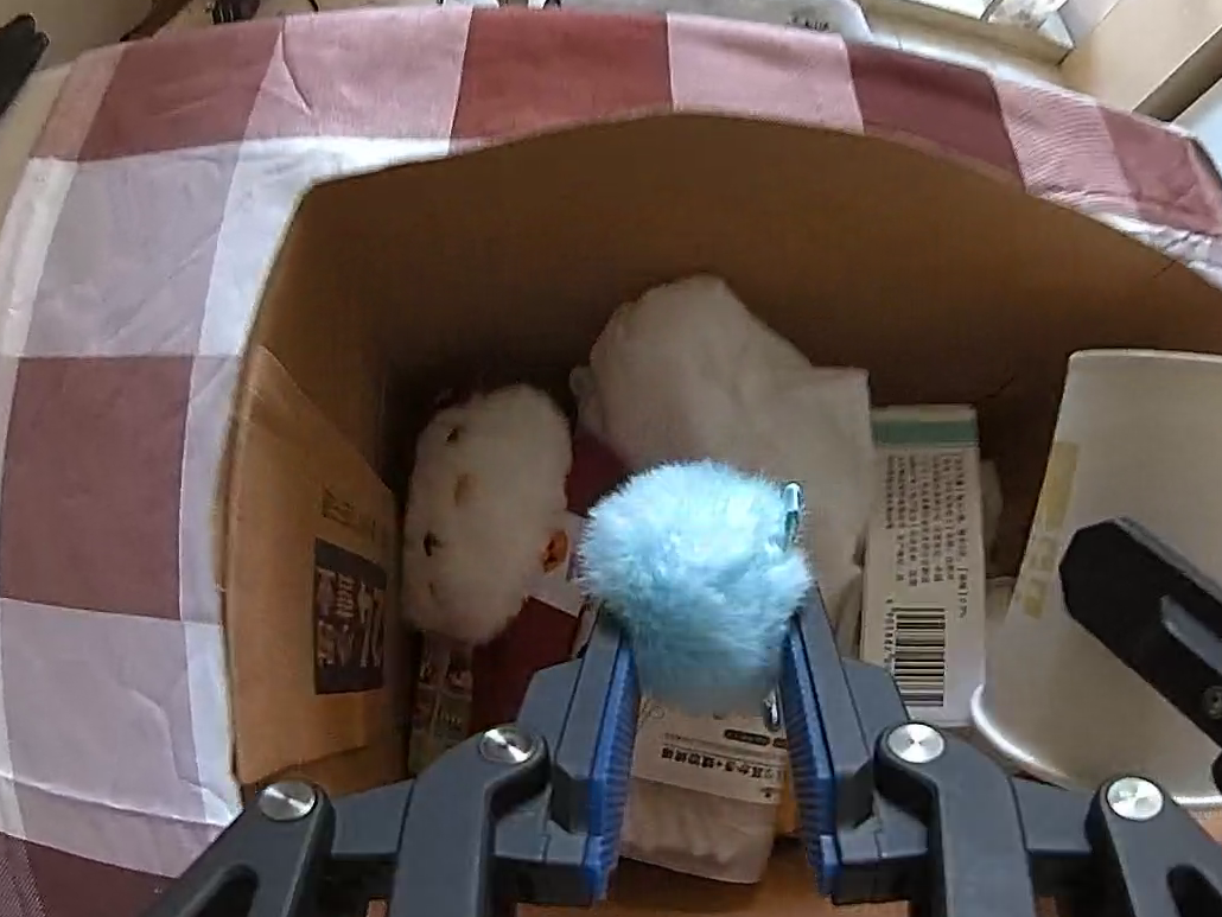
Does the blue pompom at (686, 553) measure less than 7cm from side to side? Answer: Yes.
How much distance separates the camera from the box at (923, 579)? Measure in centimetres. No need to be exact. Answer: 17cm.
